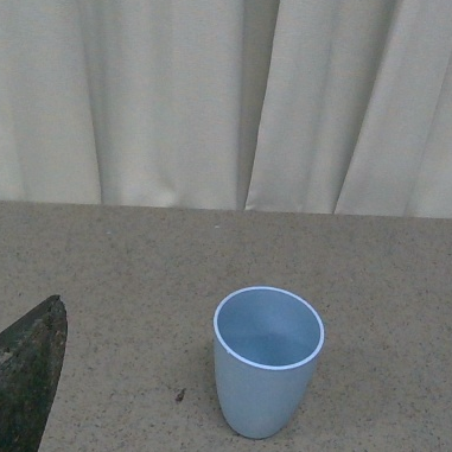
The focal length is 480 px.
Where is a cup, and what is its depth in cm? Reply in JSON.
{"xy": [268, 329], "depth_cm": 38.9}
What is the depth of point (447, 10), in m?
0.52
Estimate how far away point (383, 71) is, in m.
0.56
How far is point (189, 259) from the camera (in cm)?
57.0
